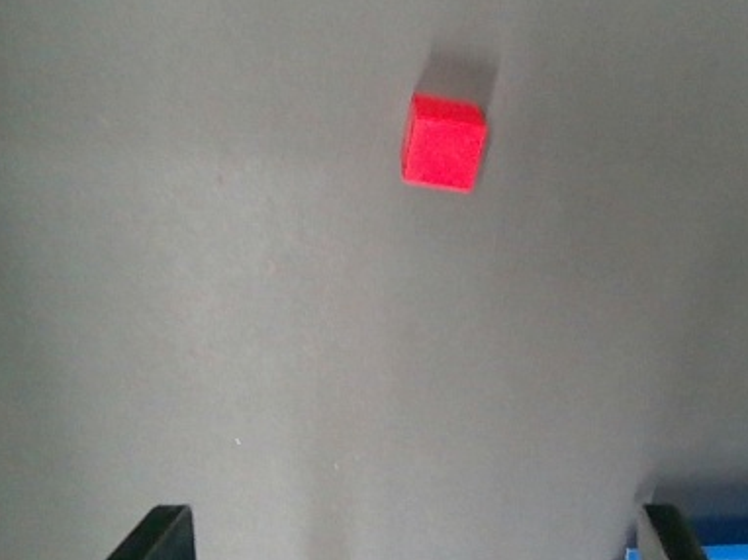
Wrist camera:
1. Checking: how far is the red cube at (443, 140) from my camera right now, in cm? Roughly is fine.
About 37 cm.
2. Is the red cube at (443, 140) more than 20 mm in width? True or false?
true
